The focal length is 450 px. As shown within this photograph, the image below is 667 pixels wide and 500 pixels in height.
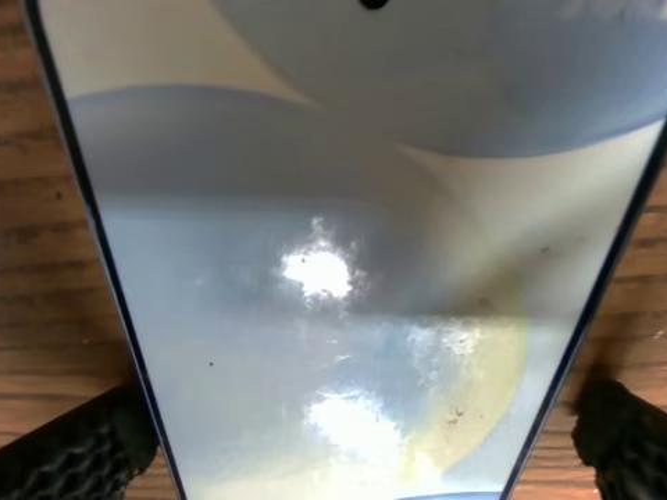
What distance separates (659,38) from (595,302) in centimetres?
4.2

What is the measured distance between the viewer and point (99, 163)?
0.064 m

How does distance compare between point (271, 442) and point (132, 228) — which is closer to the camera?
point (132, 228)

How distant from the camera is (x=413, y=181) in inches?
2.44

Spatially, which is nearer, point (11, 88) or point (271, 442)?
point (11, 88)

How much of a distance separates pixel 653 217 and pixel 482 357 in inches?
1.43

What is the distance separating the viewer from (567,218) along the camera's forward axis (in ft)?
0.214

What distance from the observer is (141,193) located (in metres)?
0.065

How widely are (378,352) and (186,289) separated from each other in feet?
0.111

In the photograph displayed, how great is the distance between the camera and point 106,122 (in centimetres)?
6.0

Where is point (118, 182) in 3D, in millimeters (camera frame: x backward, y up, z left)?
(-65, 10, 30)

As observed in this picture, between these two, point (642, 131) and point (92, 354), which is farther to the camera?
point (92, 354)

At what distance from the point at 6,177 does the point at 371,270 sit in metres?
0.058

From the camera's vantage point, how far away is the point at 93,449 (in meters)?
0.072

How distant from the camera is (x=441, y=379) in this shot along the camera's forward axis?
83 mm

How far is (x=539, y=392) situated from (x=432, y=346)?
0.030 metres

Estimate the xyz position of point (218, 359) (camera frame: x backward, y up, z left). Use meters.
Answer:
(-0.082, -0.020, 0.021)

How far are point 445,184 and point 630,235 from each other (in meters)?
0.035

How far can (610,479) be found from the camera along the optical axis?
8.3 cm

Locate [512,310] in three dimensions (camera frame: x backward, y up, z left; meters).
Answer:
(-0.074, -0.010, -0.030)

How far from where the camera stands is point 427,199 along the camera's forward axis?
0.208 feet
